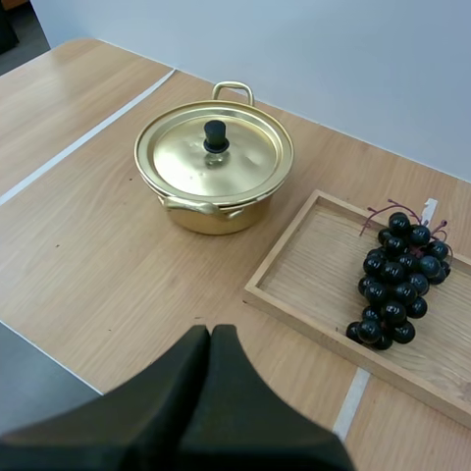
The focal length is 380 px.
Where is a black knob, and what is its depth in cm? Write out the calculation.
Location: (215, 142)
Edge pixels: (216, 120), (216, 152)
Span in pixels = 152 - 120 = 32 px
Actual span ~ 3.3 cm
Distance from the camera = focal length * actual span / span in pixels = 380 * 3.3 / 32 = 39.2 cm
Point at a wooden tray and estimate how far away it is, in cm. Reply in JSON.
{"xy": [470, 360], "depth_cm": 34.9}
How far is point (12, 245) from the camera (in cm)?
41.0
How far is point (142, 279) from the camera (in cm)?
39.4
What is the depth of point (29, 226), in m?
0.427
